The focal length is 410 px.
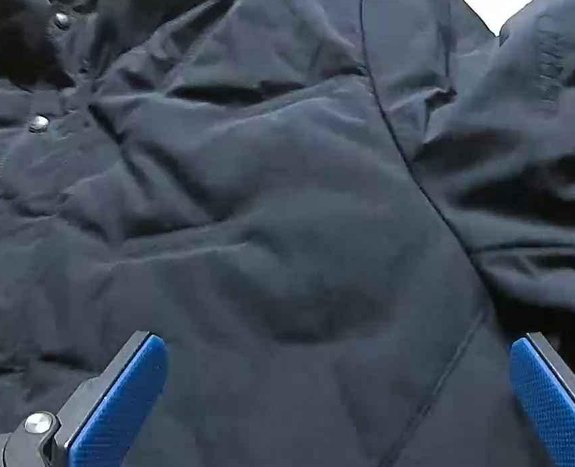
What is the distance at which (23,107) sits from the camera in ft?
0.793

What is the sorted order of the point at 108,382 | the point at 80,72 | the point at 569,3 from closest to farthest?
the point at 108,382 < the point at 569,3 < the point at 80,72

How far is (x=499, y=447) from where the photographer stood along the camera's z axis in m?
0.093

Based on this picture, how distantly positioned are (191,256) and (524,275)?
115mm

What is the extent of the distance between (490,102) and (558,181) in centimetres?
3.9

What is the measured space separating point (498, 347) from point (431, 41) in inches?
5.26

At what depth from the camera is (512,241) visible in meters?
0.115

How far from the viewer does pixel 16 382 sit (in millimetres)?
141

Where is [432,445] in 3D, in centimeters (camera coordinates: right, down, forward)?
(3.7, 5.8, 9.6)

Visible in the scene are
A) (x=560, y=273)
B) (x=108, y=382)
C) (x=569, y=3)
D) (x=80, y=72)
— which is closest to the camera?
(x=108, y=382)

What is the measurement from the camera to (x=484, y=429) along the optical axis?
96 millimetres

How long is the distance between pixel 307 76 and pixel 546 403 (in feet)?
0.515

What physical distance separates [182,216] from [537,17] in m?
0.176

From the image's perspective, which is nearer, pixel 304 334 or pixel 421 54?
pixel 304 334

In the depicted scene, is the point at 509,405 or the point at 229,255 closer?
the point at 509,405

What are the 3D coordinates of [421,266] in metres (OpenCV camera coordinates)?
(0.040, 0.010, 0.120)

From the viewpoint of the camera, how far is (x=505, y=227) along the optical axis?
0.118 m

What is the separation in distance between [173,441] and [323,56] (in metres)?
0.165

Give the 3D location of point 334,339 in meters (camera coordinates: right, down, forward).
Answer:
(0.013, 0.031, 0.118)

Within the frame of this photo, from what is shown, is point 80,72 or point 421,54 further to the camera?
point 80,72

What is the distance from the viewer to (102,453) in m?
0.072

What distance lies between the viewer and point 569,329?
11.3cm

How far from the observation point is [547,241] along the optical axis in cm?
11.2
